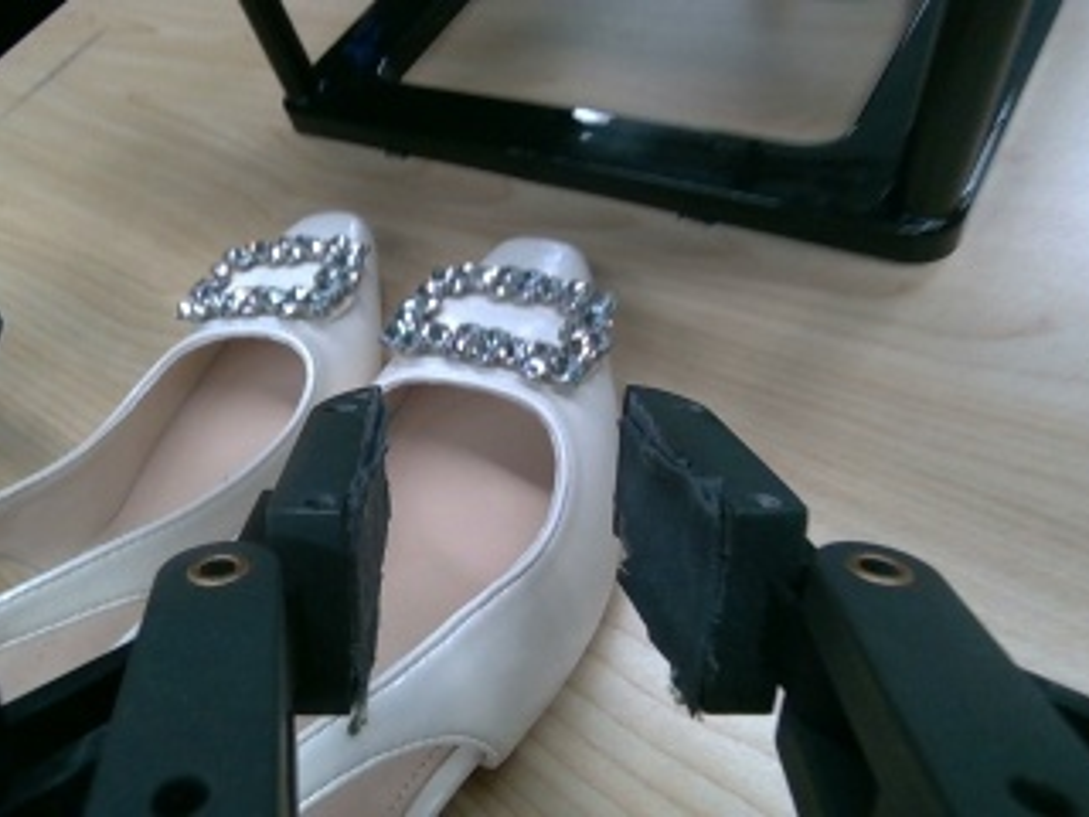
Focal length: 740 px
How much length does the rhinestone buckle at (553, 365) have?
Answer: 5.4 centimeters
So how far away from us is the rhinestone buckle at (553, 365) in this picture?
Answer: 17.6 centimeters
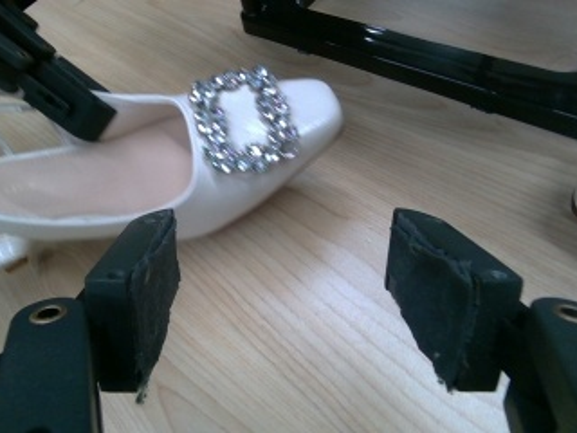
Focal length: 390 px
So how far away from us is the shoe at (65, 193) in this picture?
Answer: 18.9 centimeters
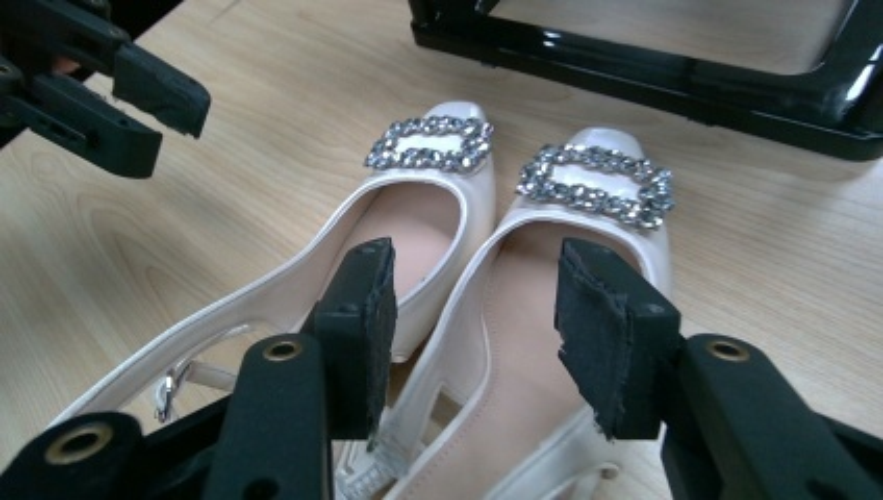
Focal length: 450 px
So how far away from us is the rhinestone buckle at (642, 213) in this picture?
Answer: 16.3 centimeters
